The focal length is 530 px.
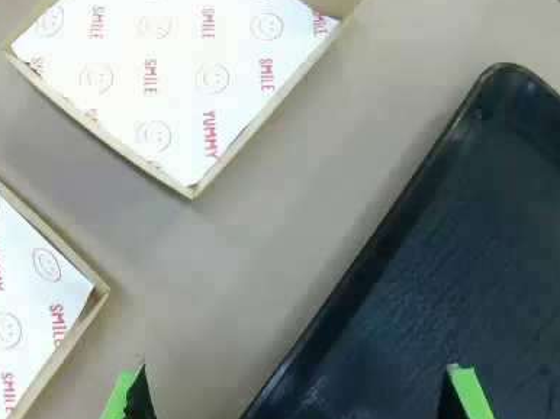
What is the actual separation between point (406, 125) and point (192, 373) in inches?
6.59

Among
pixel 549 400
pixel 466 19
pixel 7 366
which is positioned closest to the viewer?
pixel 7 366

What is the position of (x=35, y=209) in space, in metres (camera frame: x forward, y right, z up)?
(0.241, -0.121, 0.001)

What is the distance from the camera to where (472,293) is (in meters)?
0.26

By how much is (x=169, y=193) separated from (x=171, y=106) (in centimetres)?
4.5

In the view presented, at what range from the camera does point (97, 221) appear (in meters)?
0.24

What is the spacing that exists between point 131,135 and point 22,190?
0.203 feet

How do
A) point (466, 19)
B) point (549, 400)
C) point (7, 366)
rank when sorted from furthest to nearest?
point (466, 19), point (549, 400), point (7, 366)

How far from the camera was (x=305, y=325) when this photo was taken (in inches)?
9.72

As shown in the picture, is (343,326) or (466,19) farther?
(466,19)

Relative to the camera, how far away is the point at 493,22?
29.5cm

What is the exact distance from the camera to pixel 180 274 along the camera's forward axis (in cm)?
24.4

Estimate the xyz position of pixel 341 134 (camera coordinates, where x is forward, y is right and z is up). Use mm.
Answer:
(267, 31, 39)

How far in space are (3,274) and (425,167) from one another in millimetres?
208

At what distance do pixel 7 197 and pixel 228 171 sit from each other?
0.354 ft

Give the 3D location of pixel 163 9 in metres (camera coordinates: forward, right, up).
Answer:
(0.269, -0.064, 0.109)

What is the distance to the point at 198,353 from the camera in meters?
0.24

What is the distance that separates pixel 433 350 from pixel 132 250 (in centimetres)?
15.5

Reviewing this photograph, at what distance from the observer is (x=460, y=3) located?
0.29 meters

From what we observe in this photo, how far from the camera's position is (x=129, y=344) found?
0.769ft

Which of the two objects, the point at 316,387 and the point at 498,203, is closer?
the point at 316,387

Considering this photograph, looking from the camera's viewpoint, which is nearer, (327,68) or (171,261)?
(171,261)

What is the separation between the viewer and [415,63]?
282 millimetres
